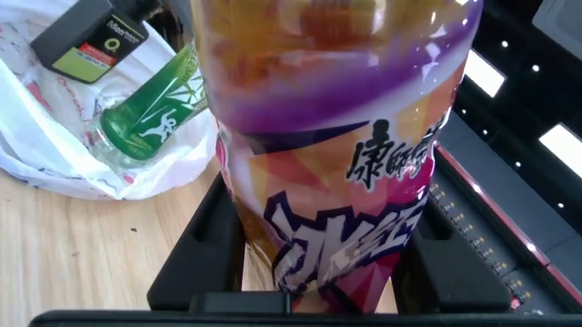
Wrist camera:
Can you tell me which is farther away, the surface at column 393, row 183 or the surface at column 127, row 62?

the surface at column 127, row 62

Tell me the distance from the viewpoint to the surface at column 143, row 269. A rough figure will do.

252 mm

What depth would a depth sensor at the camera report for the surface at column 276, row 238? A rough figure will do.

74 mm

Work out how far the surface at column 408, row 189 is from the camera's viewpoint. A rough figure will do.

68 mm

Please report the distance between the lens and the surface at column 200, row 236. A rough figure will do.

81 mm

